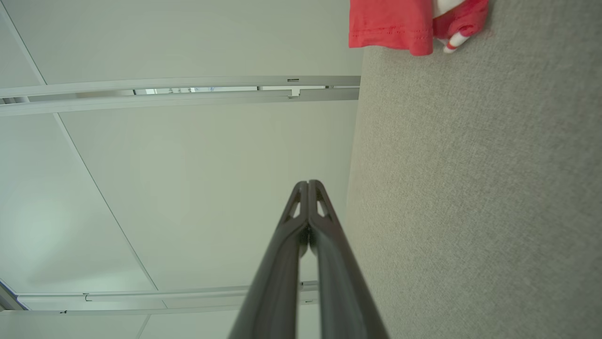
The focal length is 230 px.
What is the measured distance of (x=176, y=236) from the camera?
0.992 metres

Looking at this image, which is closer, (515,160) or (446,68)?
(515,160)

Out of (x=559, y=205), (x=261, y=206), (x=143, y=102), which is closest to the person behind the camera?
(x=559, y=205)

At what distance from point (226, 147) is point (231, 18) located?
38.4cm

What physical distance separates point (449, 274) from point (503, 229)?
0.073 metres

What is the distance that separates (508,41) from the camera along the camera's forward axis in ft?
0.438

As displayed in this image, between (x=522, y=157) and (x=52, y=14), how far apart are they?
99.0 cm

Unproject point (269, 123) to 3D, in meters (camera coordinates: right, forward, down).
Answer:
(-0.102, 0.773, -0.147)

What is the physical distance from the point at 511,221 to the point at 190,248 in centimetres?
114.2

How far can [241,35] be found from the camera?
640mm

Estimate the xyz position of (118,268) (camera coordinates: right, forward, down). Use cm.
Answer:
(-86.3, 107.4, 47.5)

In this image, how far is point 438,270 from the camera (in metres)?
0.211

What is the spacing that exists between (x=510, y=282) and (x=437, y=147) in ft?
0.360

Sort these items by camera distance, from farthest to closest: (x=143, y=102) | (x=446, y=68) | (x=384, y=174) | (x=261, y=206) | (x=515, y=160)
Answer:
(x=261, y=206)
(x=143, y=102)
(x=384, y=174)
(x=446, y=68)
(x=515, y=160)

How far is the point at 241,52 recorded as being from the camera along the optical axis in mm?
662

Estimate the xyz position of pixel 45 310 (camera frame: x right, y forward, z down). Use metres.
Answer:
(-1.423, 1.194, 0.797)

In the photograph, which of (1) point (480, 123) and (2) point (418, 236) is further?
(2) point (418, 236)

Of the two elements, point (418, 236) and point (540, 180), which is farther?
point (418, 236)

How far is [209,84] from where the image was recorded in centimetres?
68.4

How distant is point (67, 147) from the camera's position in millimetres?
755

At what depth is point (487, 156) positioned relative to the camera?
155 millimetres

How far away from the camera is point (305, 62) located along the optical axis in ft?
2.264

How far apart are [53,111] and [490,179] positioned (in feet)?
3.453
